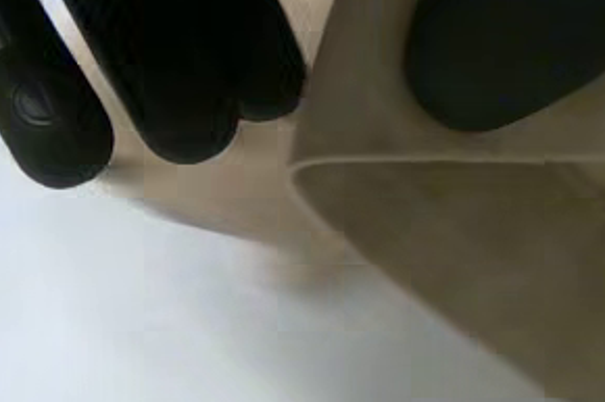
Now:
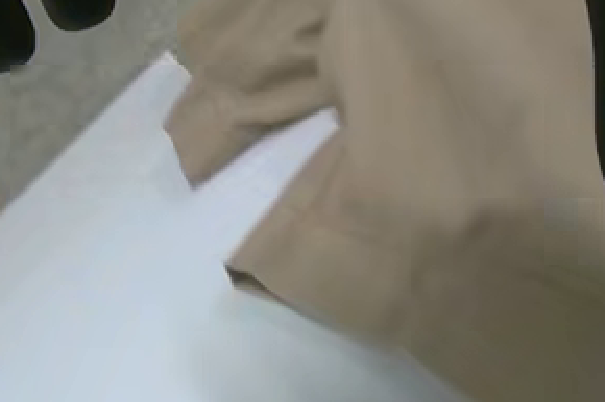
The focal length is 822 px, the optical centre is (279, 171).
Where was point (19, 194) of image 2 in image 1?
out of view
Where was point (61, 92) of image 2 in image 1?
out of view
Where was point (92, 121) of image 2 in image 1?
out of view
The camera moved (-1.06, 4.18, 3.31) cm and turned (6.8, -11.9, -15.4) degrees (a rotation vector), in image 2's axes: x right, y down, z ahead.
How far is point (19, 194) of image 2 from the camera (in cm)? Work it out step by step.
In image 1: out of view, so can't triangulate
Estimated depth ≈ 67.0 cm
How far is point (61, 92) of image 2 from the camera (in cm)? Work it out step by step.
In image 1: out of view, so can't triangulate
Estimated depth ≈ 66.7 cm
